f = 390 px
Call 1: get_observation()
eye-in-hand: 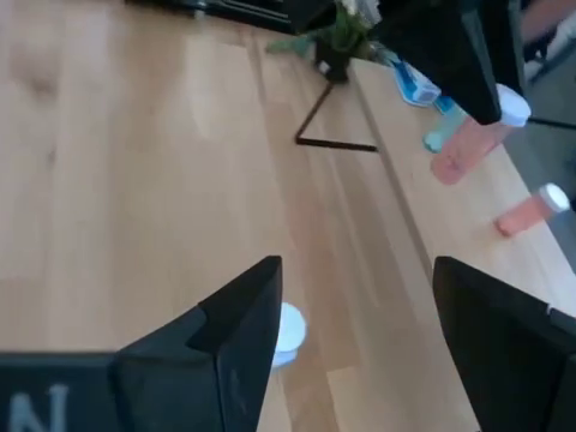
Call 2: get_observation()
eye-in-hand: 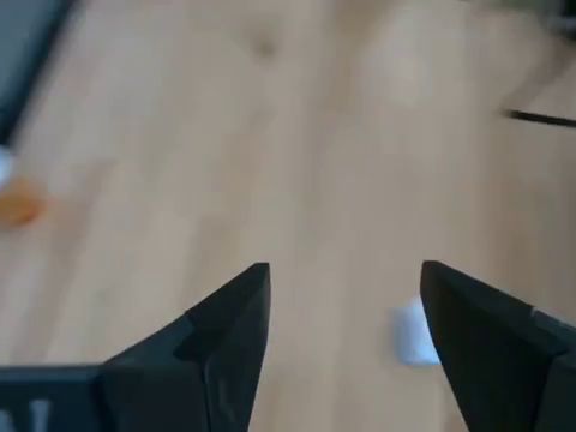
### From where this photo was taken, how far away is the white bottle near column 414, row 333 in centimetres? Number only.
28.2

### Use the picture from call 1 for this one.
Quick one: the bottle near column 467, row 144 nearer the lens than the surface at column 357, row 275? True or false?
True

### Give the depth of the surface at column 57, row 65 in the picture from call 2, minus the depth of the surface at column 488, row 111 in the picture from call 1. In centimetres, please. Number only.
24.9

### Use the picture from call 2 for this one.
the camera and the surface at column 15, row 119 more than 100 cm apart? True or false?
False

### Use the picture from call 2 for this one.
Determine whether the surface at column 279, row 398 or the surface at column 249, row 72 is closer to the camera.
surface at column 279, row 398

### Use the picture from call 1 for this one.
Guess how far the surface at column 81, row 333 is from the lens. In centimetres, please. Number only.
32.6

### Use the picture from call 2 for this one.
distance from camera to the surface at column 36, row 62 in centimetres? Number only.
43.6

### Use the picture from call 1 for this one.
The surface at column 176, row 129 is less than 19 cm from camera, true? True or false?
False

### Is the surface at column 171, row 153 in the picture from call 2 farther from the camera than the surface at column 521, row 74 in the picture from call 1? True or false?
True

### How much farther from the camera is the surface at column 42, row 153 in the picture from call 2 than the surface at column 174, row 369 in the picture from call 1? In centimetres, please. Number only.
34.5

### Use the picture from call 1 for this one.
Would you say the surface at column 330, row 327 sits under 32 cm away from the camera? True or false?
False

